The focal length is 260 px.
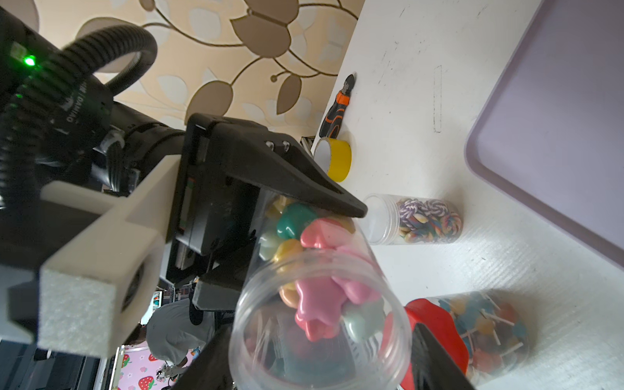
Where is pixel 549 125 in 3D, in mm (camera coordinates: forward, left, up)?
(240, -220, 60)

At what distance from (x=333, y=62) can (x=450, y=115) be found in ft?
1.385

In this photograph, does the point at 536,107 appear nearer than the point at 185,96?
Yes

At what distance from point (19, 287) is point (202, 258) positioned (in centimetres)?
9.5

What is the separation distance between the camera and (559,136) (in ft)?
0.763

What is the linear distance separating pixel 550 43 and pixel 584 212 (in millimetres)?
150

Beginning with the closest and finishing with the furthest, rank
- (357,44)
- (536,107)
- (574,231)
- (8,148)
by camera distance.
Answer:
(8,148) < (574,231) < (536,107) < (357,44)

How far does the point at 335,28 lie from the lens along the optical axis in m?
0.625

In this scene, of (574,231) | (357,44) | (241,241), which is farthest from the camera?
(357,44)

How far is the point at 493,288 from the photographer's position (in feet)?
0.916

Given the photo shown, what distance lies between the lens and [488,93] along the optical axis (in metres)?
0.295

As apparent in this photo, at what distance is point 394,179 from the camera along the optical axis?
1.388 feet

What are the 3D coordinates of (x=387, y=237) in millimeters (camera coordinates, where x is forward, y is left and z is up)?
(274, -80, -42)

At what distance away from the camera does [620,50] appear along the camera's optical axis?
20.1 centimetres

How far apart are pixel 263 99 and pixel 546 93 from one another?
0.585 meters

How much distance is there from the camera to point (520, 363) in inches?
9.61

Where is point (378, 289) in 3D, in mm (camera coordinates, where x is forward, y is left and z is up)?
(88, -23, -30)

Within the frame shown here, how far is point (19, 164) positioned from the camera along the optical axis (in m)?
0.083

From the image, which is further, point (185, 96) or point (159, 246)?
point (185, 96)

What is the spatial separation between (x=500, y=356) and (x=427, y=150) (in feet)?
0.778

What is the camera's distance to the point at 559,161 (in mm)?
231

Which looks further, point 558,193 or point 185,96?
point 185,96

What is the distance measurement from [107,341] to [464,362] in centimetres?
23.3
